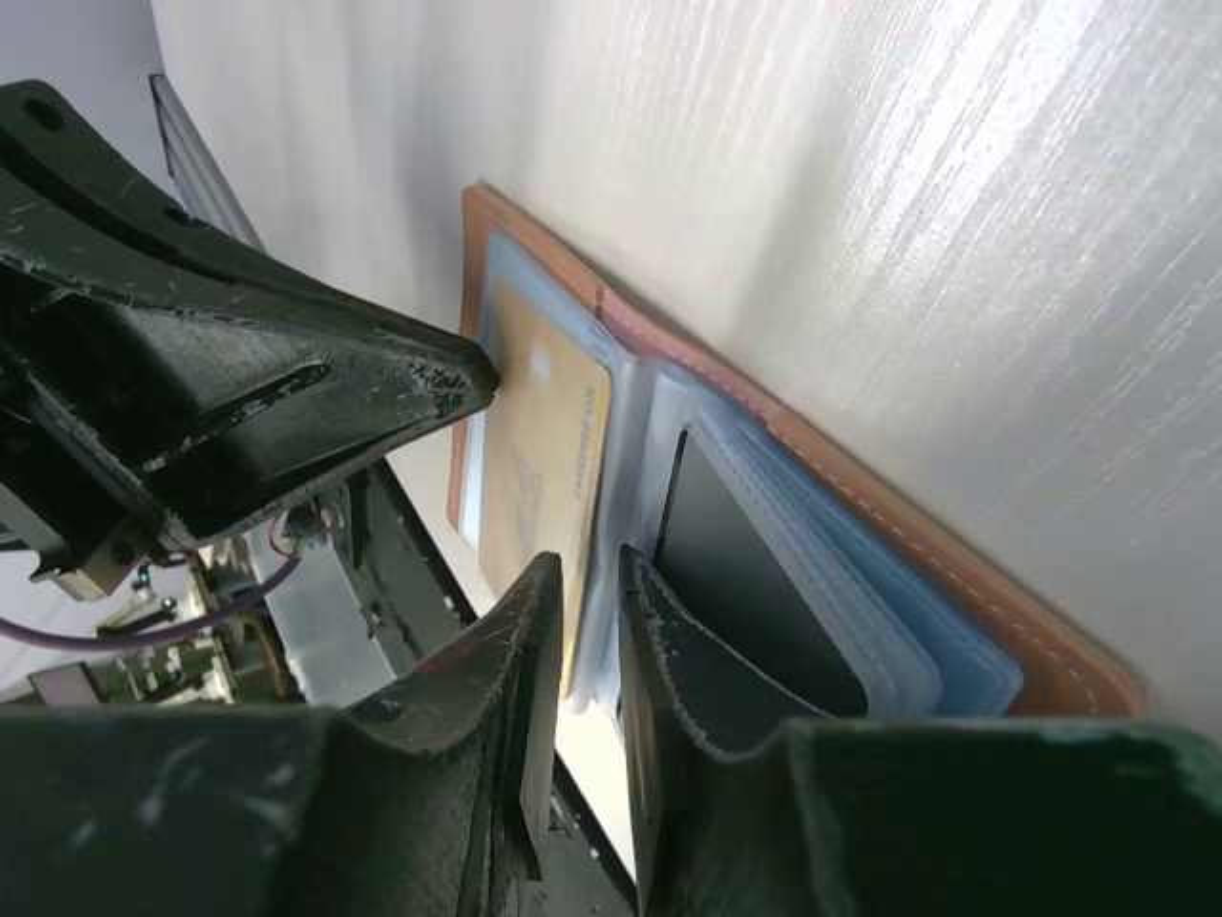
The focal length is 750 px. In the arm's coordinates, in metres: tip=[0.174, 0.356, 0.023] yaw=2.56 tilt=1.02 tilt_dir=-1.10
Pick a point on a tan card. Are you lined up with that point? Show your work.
Tan card: at (545, 421)
Going straight down, the gripper lands at: (608, 560)
Gap right in the picture ~ -0.026 m
Gap up in the picture ~ 0.021 m
Picture right, in the arm's axes = (cos(yaw), sin(yaw)) = (cos(2.56), sin(2.56)) = (-0.836, 0.549)
Picture up, in the arm's axes = (-sin(yaw), cos(yaw)) = (-0.549, -0.836)
Move = gap right * picture right + gap up * picture up = -0.026 * (-0.836, 0.549) + 0.021 * (-0.549, -0.836) = (0.010, -0.032) m
Goal = tip + move = (0.174, 0.356) + (0.010, -0.032) = (0.184, 0.324) m
Length of the move = sqrt(0.010**2 + (-0.032)**2) = 0.034 m
Lined up (within 0.02 m)? 0.034 >= 0.02, so no
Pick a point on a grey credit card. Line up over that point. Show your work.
Grey credit card: at (715, 558)
Going straight down, the gripper lands at: (608, 560)
Gap right in the picture ~ 0.029 m
Gap up in the picture ~ 0.016 m
Picture right, in the arm's axes = (cos(yaw), sin(yaw)) = (cos(2.56), sin(2.56)) = (-0.836, 0.549)
Picture up, in the arm's axes = (-sin(yaw), cos(yaw)) = (-0.549, -0.836)
Move = gap right * picture right + gap up * picture up = 0.029 * (-0.836, 0.549) + 0.016 * (-0.549, -0.836) = (-0.033, 0.003) m
Goal = tip + move = (0.174, 0.356) + (-0.033, 0.003) = (0.141, 0.359) m
Length of the move = sqrt((-0.033)**2 + 0.003**2) = 0.033 m
Lined up before the move (within 0.02 m)? 0.033 >= 0.02, so no
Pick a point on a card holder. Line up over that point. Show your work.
Card holder: at (905, 558)
Going straight down, the gripper lands at: (608, 560)
Gap right in the picture ~ 0.060 m
Gap up in the picture ~ 0.030 m
Picture right, in the arm's axes = (cos(yaw), sin(yaw)) = (cos(2.56), sin(2.56)) = (-0.836, 0.549)
Picture up, in the arm's axes = (-sin(yaw), cos(yaw)) = (-0.549, -0.836)
Move = gap right * picture right + gap up * picture up = 0.060 * (-0.836, 0.549) + 0.030 * (-0.549, -0.836) = (-0.067, 0.008) m
Goal = tip + move = (0.174, 0.356) + (-0.067, 0.008) = (0.107, 0.364) m
Length of the move = sqrt((-0.067)**2 + 0.008**2) = 0.067 m
Lined up before the move (within 0.02 m)? 0.067 >= 0.02, so no
